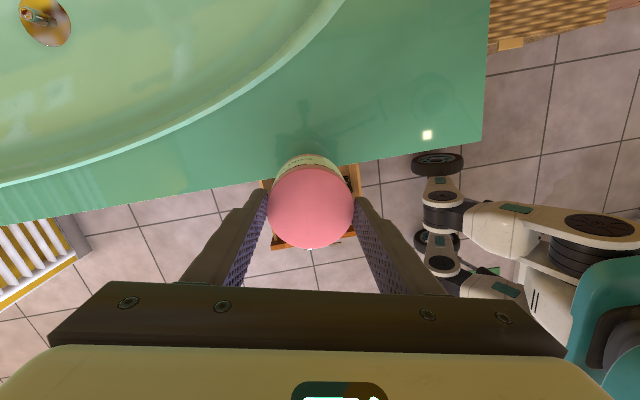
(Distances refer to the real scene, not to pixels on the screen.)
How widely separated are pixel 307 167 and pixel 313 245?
0.224 ft

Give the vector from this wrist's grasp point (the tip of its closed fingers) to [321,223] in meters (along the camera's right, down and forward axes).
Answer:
(0.009, 0.015, -0.003)

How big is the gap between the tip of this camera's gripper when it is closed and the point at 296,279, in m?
1.245

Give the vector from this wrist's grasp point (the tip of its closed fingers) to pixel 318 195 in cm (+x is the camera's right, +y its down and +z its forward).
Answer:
(0.7, -0.9, -1.1)

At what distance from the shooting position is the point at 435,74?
26.5cm

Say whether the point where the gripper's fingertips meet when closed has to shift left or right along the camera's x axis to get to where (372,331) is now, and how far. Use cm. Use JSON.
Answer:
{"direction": "right", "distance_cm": 2.2}

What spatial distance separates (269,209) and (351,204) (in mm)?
67

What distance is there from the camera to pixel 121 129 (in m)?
0.321

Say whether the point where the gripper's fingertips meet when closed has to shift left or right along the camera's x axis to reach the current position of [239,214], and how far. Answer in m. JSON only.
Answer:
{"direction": "left", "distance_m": 0.040}

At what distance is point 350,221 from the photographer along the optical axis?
0.677 feet

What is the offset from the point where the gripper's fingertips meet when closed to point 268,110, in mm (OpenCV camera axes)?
(-48, -102, 59)

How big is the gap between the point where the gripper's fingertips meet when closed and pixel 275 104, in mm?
129

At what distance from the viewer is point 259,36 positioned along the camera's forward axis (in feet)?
0.988

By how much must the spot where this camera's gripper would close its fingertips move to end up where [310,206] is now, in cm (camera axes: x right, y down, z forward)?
(0.0, 0.0, -0.9)

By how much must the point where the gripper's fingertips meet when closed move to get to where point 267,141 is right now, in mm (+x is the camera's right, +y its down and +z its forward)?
(-52, -71, 70)

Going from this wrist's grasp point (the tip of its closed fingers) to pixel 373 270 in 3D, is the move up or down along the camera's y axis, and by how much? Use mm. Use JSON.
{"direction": "down", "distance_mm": 36}

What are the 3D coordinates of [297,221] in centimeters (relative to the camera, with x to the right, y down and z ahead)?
(-1.9, 1.8, 20.4)

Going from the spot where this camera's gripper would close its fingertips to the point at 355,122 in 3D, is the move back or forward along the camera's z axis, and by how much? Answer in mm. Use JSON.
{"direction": "forward", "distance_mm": 69}

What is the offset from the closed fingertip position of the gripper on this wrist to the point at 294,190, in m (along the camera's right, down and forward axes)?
(-0.012, -0.013, -0.014)

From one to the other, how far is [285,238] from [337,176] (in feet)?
0.225
